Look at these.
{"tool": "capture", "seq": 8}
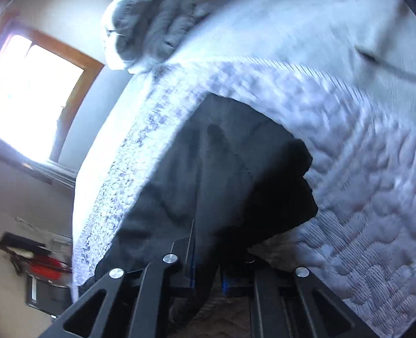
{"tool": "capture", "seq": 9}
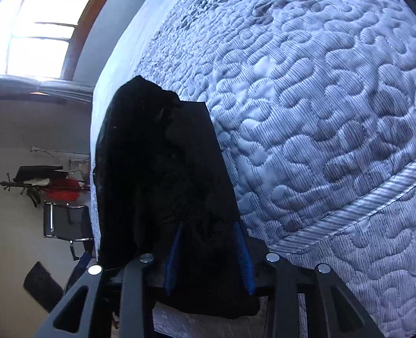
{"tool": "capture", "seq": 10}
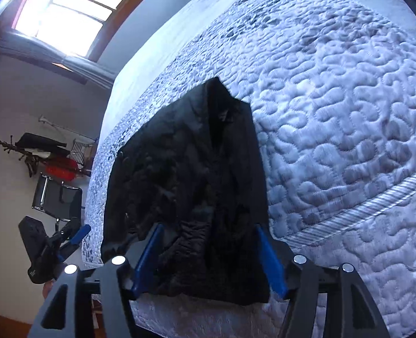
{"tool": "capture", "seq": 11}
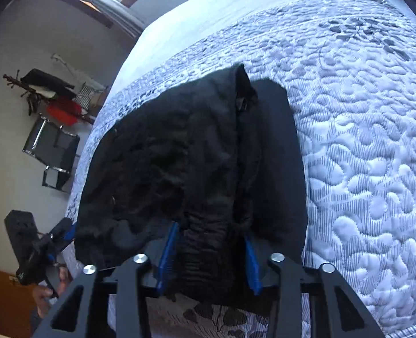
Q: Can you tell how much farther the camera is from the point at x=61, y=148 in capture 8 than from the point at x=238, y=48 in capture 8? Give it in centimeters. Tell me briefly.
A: Approximately 122.3 centimeters.
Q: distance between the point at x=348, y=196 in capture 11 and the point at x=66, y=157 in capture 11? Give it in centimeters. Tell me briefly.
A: Close to 195.8 centimeters.
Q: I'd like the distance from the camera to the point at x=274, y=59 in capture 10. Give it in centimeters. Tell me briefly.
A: Depth: 22.7 centimeters.
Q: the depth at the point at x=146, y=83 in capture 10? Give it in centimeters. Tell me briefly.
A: 68.9 centimeters or so.
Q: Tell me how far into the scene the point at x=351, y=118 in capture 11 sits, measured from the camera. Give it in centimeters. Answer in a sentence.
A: That's 12.8 centimeters.
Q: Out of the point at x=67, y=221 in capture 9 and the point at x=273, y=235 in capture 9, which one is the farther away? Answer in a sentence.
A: I'd go with the point at x=67, y=221 in capture 9.
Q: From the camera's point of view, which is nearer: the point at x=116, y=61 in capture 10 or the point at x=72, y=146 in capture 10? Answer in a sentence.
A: Pretty sure it's the point at x=116, y=61 in capture 10.
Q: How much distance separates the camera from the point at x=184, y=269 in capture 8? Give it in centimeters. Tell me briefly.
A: Depth: 7.0 centimeters.
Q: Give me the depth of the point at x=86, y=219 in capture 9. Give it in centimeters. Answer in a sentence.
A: It's 156.8 centimeters away.
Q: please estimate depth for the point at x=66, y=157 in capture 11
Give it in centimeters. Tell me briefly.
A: Close to 133.3 centimeters.
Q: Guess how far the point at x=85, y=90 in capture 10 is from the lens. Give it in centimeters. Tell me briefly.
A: Maybe 166.8 centimeters.
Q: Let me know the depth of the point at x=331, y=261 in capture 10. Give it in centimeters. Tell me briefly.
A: About 12.3 centimeters.
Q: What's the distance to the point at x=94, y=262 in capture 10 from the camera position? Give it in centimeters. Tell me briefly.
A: Looks like 52.6 centimeters.
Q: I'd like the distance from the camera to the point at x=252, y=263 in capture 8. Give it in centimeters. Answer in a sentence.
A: The depth is 7.3 centimeters.
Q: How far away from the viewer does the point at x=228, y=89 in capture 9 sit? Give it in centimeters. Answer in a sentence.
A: The depth is 18.8 centimeters.
